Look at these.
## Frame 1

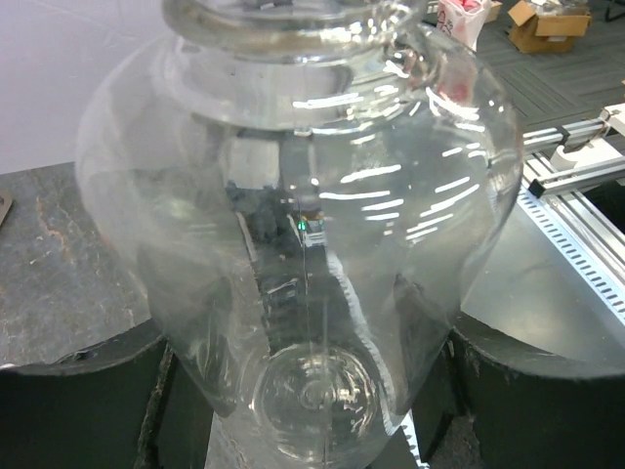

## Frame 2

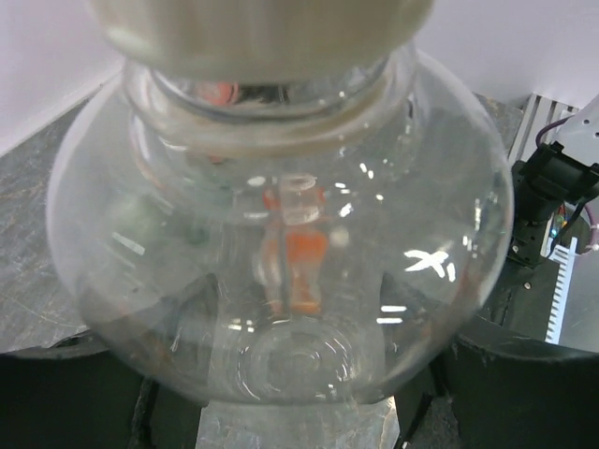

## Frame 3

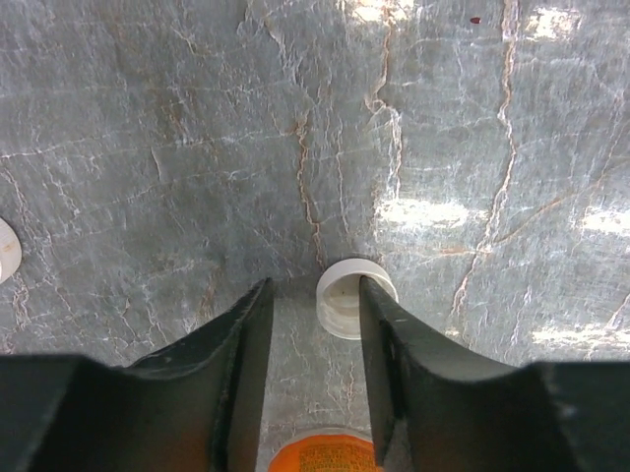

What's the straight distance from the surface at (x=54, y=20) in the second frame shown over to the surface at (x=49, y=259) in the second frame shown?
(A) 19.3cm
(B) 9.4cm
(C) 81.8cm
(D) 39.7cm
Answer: D
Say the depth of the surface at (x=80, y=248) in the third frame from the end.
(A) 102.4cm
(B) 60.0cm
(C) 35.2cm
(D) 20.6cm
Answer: B
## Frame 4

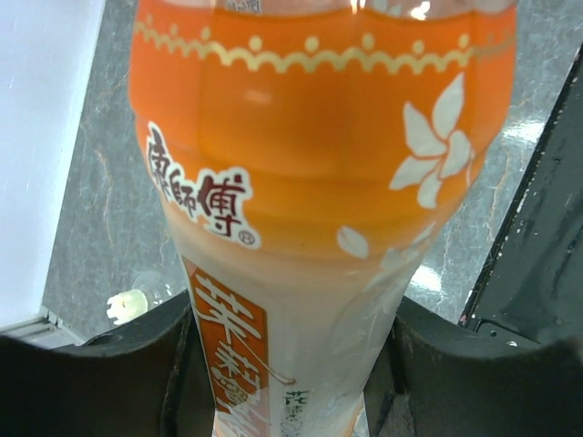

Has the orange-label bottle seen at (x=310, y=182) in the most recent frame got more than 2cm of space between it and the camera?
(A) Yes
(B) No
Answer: A
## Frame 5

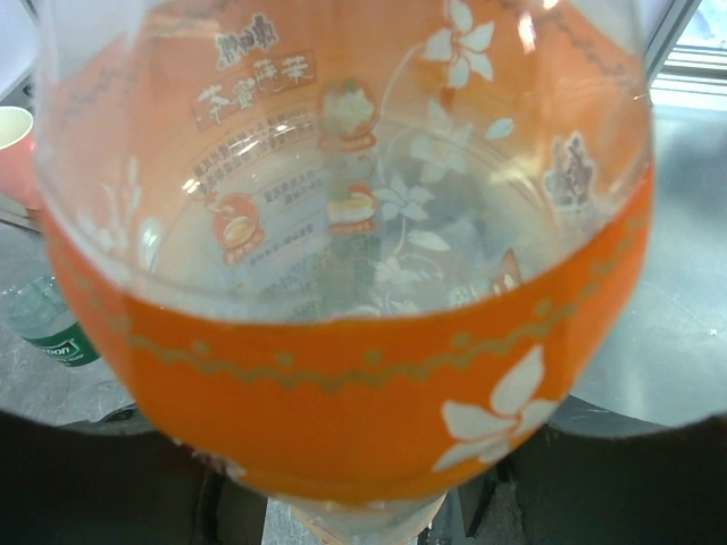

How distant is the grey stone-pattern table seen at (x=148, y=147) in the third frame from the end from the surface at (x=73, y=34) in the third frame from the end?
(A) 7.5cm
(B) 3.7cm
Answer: B
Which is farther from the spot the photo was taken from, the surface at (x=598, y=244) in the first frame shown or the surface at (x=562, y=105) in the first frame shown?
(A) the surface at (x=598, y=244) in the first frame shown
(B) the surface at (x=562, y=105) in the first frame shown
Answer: B
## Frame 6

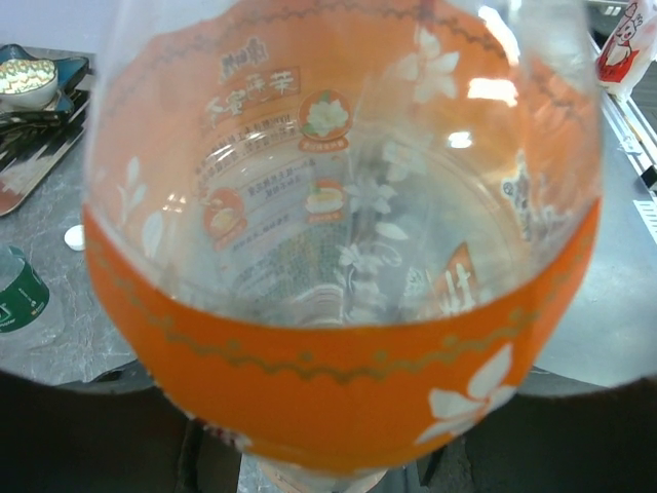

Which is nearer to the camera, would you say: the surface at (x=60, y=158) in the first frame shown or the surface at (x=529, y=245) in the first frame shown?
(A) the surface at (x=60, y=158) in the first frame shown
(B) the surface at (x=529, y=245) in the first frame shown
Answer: B
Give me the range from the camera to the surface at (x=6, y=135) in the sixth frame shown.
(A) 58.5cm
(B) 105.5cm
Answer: A
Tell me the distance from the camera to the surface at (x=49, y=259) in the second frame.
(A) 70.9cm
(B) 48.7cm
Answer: B
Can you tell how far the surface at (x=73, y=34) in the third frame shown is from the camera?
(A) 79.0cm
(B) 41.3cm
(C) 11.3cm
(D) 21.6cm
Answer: C
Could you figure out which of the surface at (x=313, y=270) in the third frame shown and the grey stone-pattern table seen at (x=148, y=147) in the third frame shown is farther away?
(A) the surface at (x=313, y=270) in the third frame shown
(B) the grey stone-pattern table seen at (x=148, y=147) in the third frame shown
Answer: A
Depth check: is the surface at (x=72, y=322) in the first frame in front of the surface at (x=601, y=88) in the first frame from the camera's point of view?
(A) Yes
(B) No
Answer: A
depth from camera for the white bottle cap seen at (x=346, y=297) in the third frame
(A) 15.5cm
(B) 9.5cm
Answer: A
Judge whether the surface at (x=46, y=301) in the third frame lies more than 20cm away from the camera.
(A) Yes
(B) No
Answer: B
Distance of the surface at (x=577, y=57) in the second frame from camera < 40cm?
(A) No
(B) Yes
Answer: A
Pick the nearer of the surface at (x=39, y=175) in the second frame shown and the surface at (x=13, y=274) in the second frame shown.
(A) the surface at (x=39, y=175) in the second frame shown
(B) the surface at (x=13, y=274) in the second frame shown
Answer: B
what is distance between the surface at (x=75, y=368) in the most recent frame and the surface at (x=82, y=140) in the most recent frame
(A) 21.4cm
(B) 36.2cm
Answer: B
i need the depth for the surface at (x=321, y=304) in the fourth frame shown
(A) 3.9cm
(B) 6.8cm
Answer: B
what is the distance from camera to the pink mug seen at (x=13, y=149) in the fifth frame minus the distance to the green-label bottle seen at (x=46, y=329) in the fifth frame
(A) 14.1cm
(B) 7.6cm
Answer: A
